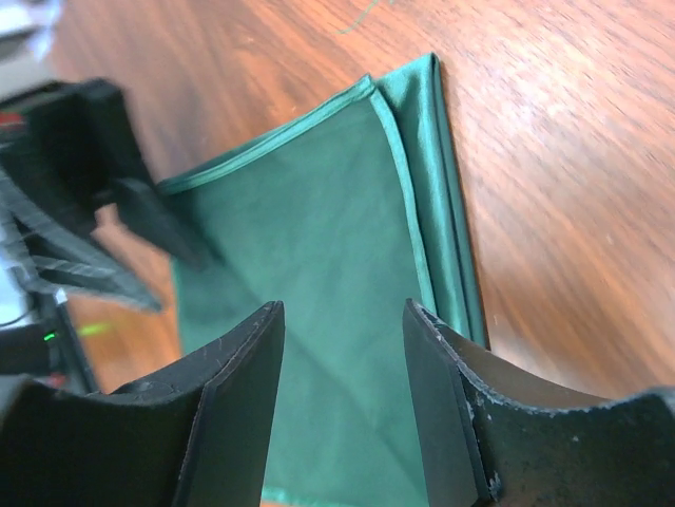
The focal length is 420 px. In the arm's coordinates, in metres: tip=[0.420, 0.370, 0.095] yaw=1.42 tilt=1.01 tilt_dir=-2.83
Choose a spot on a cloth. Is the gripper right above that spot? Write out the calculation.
Cloth: pixel (331, 217)
Going straight down, the gripper lands at: (427, 294)
Error right in the picture: about -0.060 m
Error up in the picture: about 0.042 m
Picture right, in the arm's axes = (cos(yaw), sin(yaw)) = (cos(1.42), sin(1.42)) = (0.150, 0.989)
Picture up, in the arm's axes = (-sin(yaw), cos(yaw)) = (-0.989, 0.150)
Move = error right * picture right + error up * picture up = -0.060 * (0.150, 0.989) + 0.042 * (-0.989, 0.150) = (-0.051, -0.053) m
Goal = tip + move = (0.420, 0.370) + (-0.051, -0.053) = (0.369, 0.317) m
Distance to move = sqrt((-0.051)^2 + (-0.053)^2) = 0.074 m
Lined up (within 0.02 m)? 0.074 >= 0.02, so no
